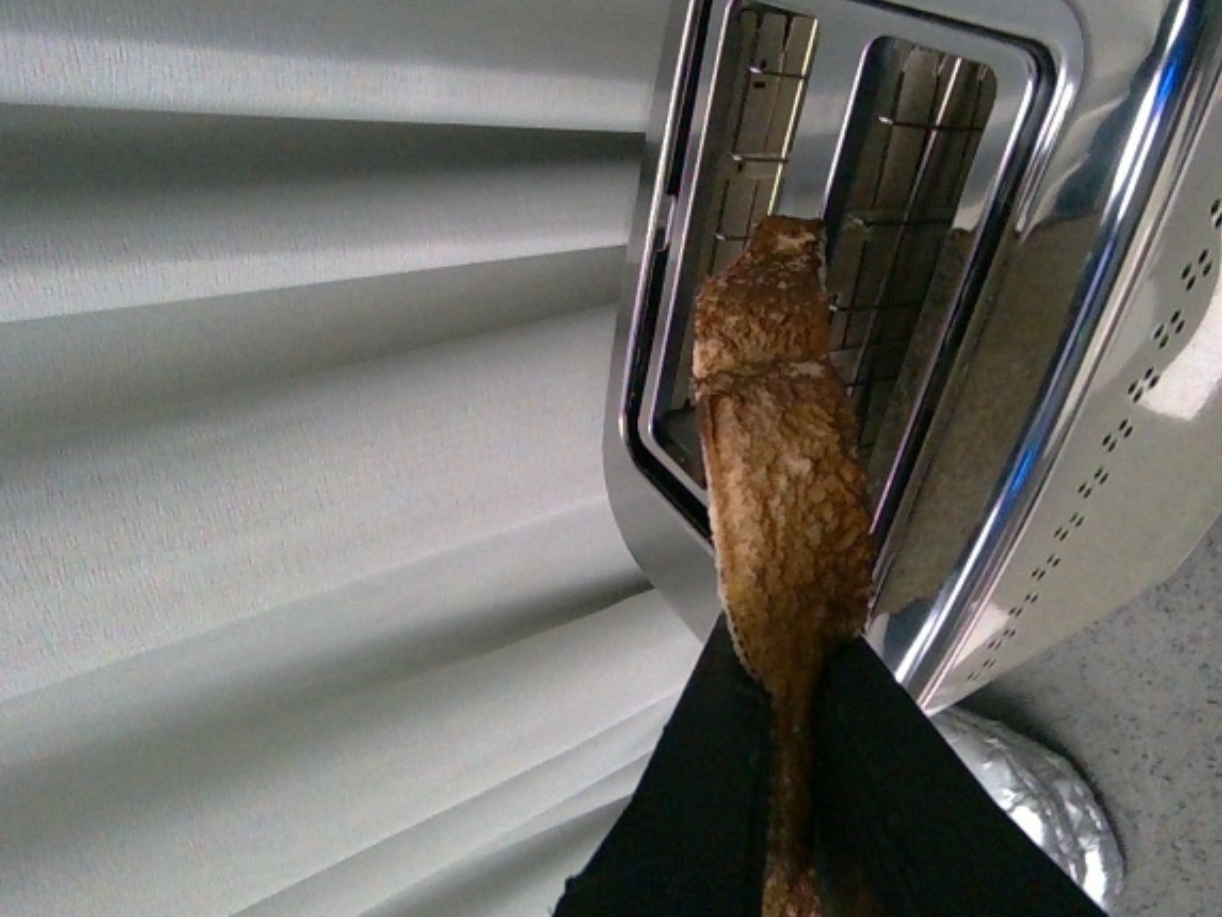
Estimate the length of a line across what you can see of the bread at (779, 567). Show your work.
Actual span ≈ 1.6 cm
Edge pixels: (719, 575), (874, 556)
Apparent span = √((874 − 719)² + (575 − 556)²) = 156 px
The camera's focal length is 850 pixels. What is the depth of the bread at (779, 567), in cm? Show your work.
Depth = focal length × actual span / apparent span = 850 × 1.6 / 156 = 8.7 cm
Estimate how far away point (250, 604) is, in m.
0.313
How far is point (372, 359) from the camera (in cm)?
32.1
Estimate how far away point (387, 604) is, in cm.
41.5
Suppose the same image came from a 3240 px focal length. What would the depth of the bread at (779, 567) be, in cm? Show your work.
Depth = focal length × actual span / apparent span = 3240 × 1.6 / 156 = 33.2 cm
